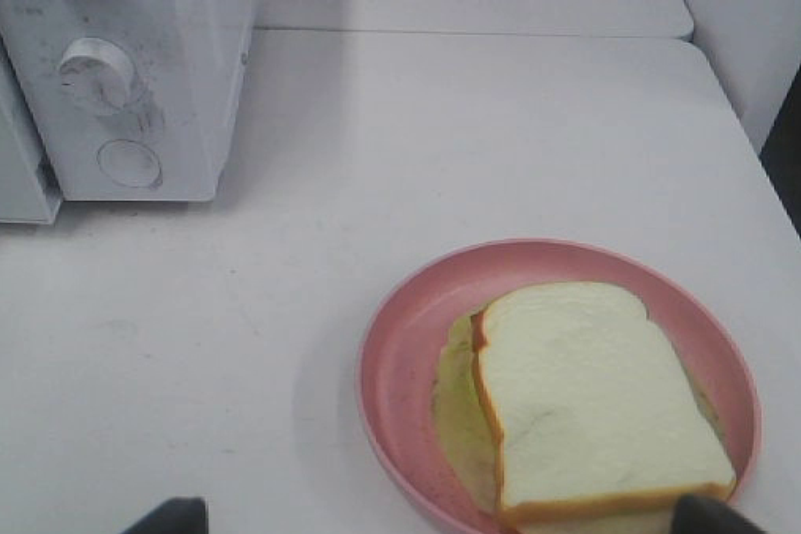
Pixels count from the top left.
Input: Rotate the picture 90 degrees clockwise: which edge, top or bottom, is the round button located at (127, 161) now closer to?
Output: top
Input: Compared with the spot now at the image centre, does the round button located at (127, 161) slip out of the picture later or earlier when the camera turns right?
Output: earlier
